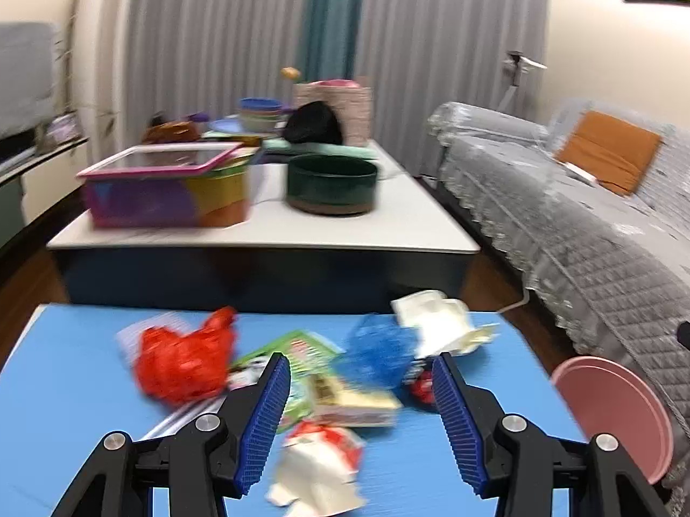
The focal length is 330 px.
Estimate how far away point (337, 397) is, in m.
0.261
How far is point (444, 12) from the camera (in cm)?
162.8
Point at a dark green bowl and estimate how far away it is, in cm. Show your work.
Location: (333, 186)
Endpoints: (287, 182), (375, 188)
Size in pixels = √((375 - 287)² + (188 - 182)²) = 88 px
True size ≈ 12.1 cm
Distance = focal length × true size / size in pixels = 330 × 12.1 / 88 = 45.4 cm
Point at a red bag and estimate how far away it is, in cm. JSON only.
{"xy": [178, 368], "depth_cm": 24.1}
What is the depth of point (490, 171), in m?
1.236
